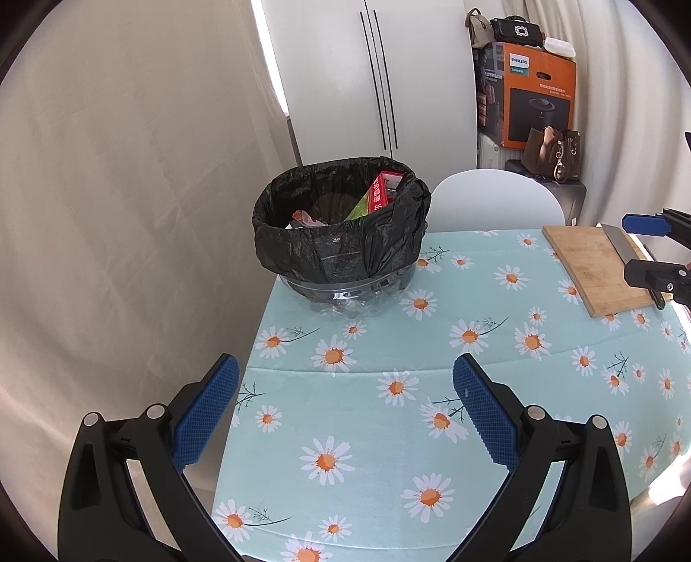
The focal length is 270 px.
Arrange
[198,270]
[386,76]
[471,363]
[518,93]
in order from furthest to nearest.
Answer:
1. [386,76]
2. [518,93]
3. [198,270]
4. [471,363]

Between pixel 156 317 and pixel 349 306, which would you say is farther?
pixel 156 317

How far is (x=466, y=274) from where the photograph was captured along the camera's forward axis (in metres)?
0.440

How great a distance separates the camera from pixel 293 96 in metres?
1.105

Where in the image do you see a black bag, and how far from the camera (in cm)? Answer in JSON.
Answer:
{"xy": [341, 242], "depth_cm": 28.7}

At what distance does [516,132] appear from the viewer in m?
0.887

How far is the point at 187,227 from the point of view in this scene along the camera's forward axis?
0.523 m

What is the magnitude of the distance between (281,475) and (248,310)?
1.872 ft

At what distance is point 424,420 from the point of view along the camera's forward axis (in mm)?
286

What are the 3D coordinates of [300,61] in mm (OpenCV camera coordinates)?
(-221, -1084, 969)

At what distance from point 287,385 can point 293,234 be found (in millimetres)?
214

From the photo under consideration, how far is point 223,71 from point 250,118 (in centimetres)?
22.2

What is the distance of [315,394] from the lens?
33.9 centimetres

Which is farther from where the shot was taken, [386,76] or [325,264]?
[386,76]

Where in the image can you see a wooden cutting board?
(600,268)

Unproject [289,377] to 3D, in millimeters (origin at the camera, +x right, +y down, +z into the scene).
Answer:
(-81, 139, 363)

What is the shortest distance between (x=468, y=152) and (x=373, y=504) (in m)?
1.548

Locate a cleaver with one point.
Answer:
(622, 242)

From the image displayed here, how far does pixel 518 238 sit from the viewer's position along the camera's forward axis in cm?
48.0

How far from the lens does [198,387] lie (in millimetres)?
79

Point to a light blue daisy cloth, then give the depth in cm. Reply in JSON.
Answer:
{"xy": [389, 346], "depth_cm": 37.2}
